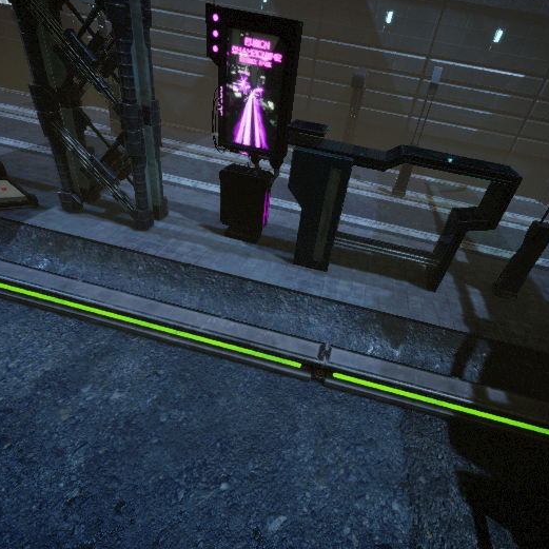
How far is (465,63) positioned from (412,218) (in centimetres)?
989

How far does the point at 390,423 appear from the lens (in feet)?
24.7

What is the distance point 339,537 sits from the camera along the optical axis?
5650 mm

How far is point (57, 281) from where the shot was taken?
930 centimetres

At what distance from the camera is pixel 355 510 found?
19.7 ft

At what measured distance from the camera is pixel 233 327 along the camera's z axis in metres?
8.55

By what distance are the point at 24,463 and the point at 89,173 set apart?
7.81m

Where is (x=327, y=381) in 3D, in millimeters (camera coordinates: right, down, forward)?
(1300, 2620, 8083)

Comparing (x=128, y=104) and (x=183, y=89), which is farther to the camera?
(x=183, y=89)

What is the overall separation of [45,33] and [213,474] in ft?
38.6

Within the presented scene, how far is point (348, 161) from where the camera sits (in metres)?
8.49

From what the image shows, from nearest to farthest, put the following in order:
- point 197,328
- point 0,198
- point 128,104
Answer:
point 197,328, point 128,104, point 0,198

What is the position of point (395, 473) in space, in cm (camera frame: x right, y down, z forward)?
(246, 403, 660)

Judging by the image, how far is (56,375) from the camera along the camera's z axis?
7816mm

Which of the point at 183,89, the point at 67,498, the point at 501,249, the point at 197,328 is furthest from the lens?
the point at 183,89

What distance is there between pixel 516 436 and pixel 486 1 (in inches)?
757

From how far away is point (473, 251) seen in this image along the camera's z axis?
12.7 m

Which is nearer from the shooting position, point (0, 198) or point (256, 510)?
point (256, 510)

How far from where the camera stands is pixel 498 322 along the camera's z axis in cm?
918

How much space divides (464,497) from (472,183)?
1899 centimetres

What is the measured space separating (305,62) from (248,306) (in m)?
16.1

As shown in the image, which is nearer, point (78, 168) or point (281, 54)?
point (281, 54)

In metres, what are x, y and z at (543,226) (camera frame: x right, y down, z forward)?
(7.51, -1.35, 8.91)
